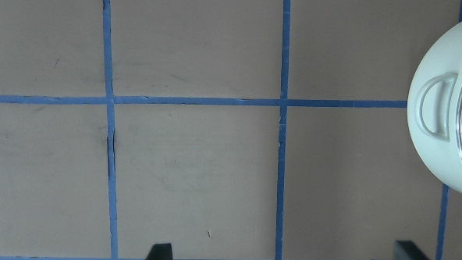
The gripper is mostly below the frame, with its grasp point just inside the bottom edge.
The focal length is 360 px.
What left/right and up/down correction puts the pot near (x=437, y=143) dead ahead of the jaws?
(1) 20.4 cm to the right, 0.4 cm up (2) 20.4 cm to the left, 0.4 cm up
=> 1
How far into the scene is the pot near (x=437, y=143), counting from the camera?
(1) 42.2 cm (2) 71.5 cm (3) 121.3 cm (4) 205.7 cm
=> 1
